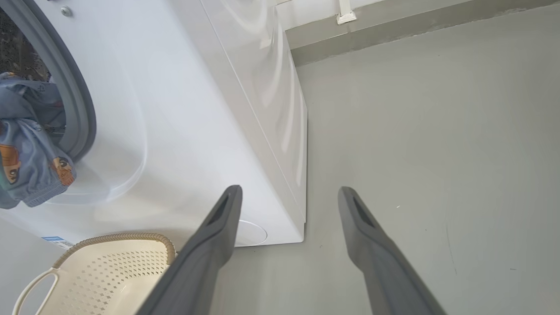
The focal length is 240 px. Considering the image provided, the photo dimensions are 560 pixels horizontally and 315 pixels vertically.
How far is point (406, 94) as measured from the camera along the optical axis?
60.3cm

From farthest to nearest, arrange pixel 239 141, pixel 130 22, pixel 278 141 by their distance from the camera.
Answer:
pixel 278 141, pixel 239 141, pixel 130 22

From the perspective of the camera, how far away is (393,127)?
552 mm

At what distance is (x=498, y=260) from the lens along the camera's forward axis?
13.18 inches

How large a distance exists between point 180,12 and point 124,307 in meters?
0.58

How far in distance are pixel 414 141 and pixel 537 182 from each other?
0.671 ft

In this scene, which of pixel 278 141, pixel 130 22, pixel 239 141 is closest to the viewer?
pixel 130 22

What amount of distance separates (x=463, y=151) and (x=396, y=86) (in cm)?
25.2

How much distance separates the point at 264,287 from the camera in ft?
1.40

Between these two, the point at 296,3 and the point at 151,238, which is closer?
the point at 151,238

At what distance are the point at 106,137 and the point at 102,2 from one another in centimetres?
16.9

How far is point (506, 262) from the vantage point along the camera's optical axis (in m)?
0.33

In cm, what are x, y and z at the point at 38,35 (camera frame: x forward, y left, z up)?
(20.3, 21.6, 10.9)

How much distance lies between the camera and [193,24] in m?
0.19

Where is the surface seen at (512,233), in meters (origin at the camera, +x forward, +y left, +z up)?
(0.348, -0.349, -0.114)

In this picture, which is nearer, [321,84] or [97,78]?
[97,78]

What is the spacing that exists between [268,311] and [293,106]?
1.237 feet

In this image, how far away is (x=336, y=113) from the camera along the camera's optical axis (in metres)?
0.64

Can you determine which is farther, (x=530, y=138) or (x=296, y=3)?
(x=296, y=3)

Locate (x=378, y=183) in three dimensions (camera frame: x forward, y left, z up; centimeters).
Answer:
(47.8, -19.5, -5.1)

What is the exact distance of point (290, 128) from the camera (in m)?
0.46

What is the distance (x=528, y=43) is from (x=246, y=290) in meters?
0.88

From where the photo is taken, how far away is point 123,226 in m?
0.42
